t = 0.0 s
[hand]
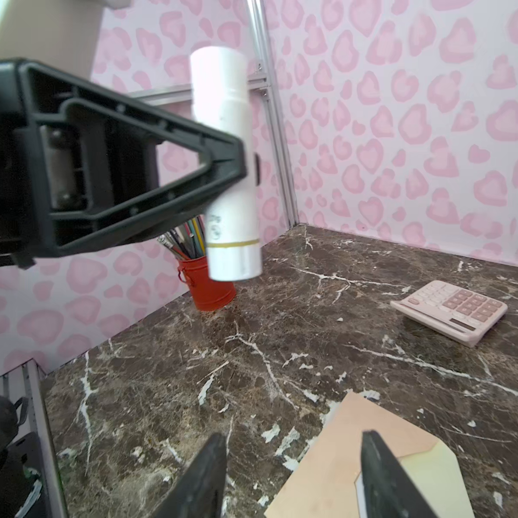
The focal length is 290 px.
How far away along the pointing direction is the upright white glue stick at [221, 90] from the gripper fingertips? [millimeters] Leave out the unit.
73
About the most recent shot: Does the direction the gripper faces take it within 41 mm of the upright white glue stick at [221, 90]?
no
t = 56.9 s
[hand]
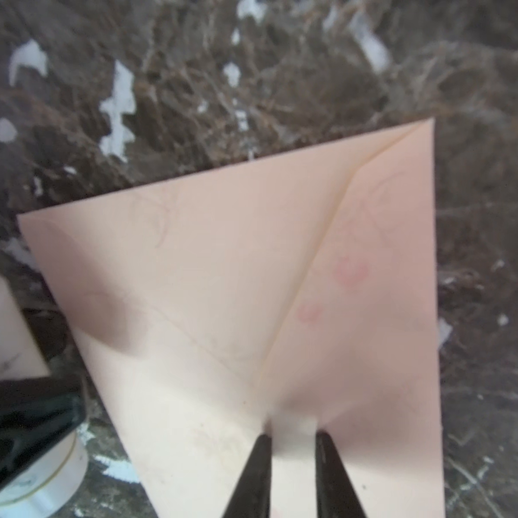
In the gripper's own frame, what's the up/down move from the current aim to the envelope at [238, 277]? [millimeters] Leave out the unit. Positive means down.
-48
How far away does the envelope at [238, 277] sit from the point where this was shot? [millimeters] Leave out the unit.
79
